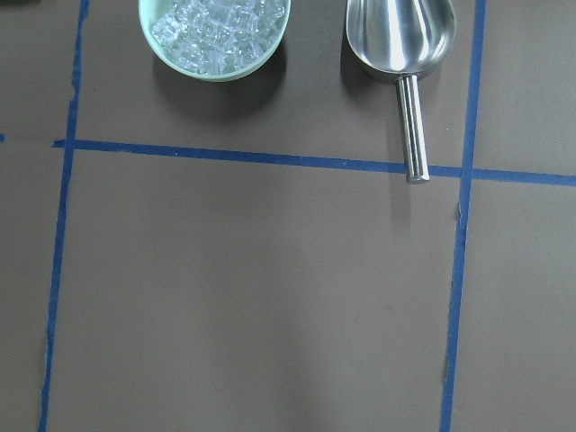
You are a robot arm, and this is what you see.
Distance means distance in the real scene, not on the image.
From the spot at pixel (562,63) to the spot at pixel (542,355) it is twenty-eight centimetres.
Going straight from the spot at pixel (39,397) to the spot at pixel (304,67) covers forty-three centimetres.
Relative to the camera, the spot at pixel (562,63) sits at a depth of forty centimetres.
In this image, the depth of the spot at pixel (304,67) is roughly forty-one centimetres.
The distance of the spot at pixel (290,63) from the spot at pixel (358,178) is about thirteen centimetres.
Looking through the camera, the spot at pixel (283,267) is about forty-one centimetres away.
